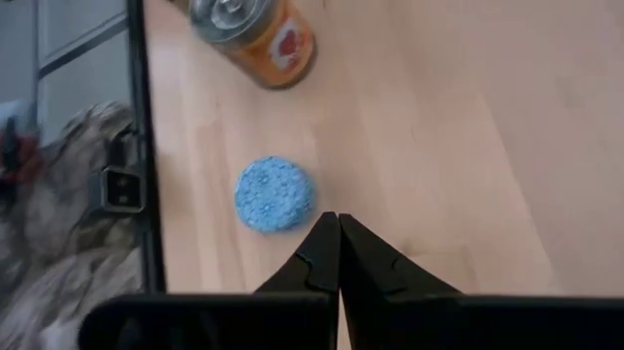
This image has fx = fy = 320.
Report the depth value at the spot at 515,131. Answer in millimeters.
233 mm.

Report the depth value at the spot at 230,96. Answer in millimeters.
336 mm.

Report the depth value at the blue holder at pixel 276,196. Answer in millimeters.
248 mm.

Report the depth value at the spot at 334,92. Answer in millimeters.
292 mm.

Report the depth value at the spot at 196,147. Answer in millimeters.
341 mm.

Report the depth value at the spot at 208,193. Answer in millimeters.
324 mm.

